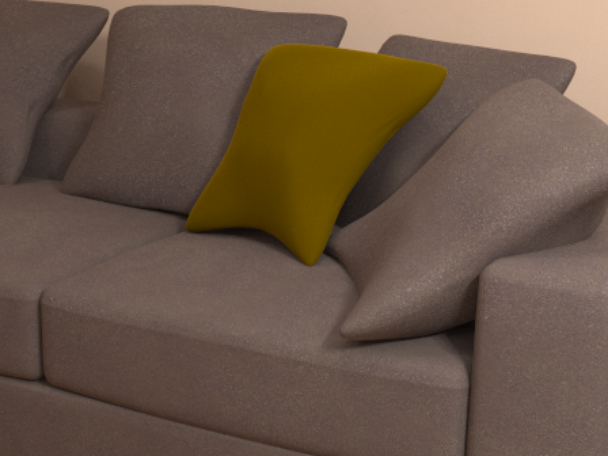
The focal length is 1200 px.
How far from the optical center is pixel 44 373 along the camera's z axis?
9.22ft

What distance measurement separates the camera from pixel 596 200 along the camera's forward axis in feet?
7.46

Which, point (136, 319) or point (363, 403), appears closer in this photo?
point (363, 403)

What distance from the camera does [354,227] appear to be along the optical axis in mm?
2818

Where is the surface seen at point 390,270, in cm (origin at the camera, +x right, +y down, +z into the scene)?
(17, 8, 236)

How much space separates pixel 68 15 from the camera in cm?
384

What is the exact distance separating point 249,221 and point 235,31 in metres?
0.65

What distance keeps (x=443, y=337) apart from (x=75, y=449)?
92cm

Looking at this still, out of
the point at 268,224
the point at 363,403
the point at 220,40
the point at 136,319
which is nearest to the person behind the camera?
the point at 363,403

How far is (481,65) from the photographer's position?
3.00 metres

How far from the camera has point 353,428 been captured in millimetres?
2410

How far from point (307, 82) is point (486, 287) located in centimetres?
93

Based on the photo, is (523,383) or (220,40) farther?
(220,40)

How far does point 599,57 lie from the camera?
350 centimetres

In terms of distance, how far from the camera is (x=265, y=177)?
293cm

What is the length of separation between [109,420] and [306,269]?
57 centimetres

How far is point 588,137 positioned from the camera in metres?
2.31

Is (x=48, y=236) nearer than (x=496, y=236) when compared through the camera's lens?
No

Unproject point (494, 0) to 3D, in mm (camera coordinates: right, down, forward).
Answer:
(555, -664, 3590)

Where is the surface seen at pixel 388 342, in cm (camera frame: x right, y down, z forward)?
(17, 23, 242)

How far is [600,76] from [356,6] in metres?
0.78

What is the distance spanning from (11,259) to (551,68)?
1.36 meters

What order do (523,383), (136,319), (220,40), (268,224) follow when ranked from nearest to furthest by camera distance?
(523,383) → (136,319) → (268,224) → (220,40)
